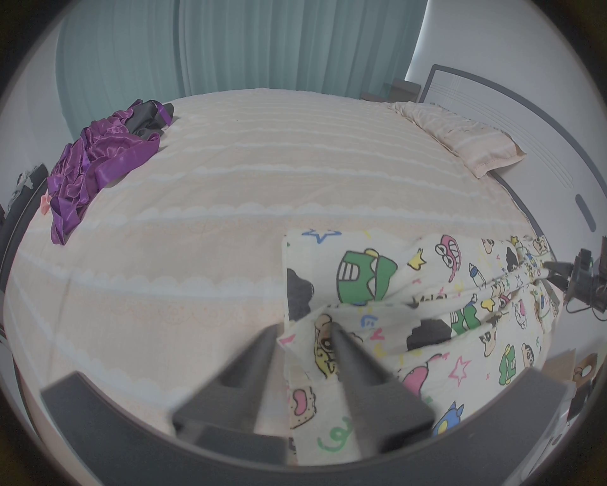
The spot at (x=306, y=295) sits 11 cm from the camera.
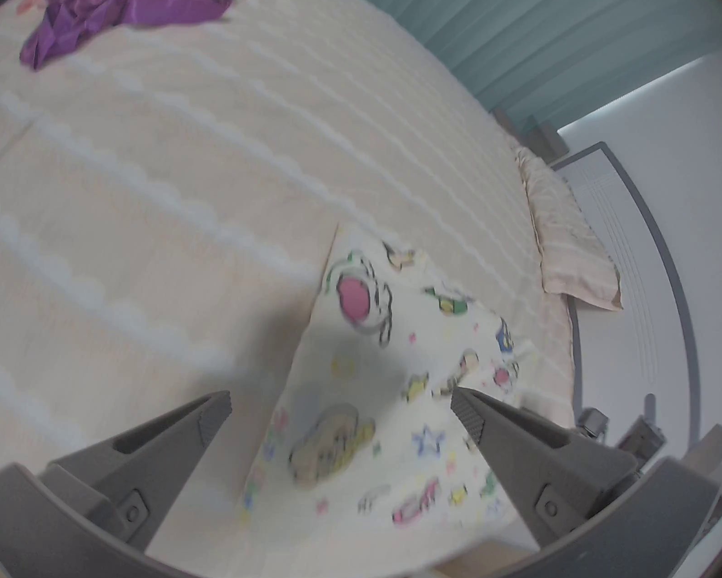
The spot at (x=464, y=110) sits 60 cm from the camera.
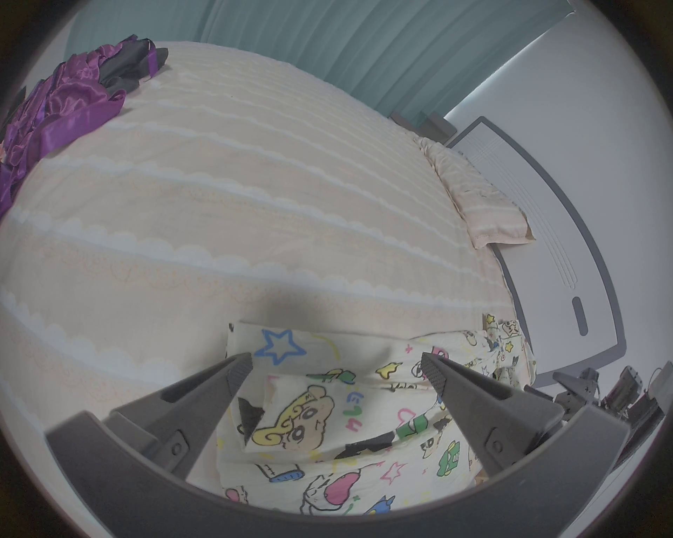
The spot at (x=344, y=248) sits 18 cm from the camera.
